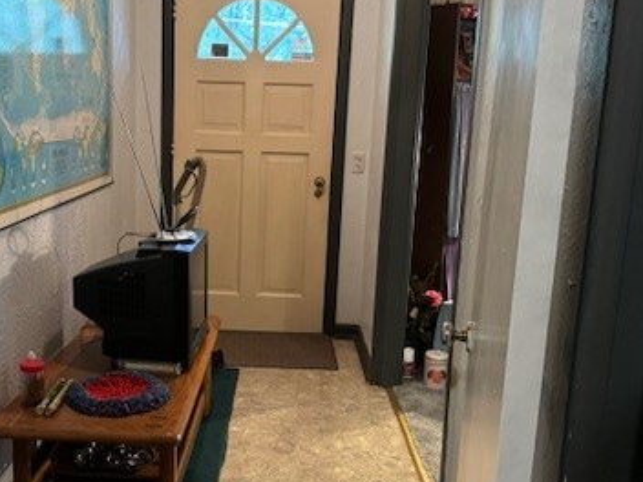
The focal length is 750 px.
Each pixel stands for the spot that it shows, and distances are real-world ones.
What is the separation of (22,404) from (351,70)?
8.63 ft

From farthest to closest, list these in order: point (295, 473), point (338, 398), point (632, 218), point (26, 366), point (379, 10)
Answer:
point (379, 10)
point (338, 398)
point (295, 473)
point (26, 366)
point (632, 218)

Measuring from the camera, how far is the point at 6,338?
6.93 feet

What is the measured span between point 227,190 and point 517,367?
10.9 ft

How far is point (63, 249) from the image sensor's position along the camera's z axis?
8.81ft

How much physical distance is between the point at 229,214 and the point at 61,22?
5.93 ft

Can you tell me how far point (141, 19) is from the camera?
155 inches

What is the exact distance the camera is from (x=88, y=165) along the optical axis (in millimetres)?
2949

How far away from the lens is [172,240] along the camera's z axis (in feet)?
8.22

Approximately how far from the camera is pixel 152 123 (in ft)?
13.2

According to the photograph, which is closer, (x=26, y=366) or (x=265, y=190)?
(x=26, y=366)

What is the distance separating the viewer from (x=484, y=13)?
5.22 feet

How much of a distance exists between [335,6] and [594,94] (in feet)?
11.3

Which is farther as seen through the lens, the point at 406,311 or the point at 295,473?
the point at 406,311

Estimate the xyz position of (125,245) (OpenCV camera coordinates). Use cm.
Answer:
(-105, 2, 389)

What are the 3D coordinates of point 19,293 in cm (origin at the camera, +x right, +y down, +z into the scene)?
(-92, 16, 220)

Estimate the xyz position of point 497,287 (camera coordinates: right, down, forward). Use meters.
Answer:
(0.25, 0.07, 1.09)

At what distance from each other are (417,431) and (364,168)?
5.17 feet

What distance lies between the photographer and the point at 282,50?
4.03m

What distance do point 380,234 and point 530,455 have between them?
257cm

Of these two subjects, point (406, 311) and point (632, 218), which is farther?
point (406, 311)

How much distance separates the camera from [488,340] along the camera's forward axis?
1149 mm

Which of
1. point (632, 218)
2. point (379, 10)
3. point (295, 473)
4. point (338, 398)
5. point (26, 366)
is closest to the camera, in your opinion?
point (632, 218)
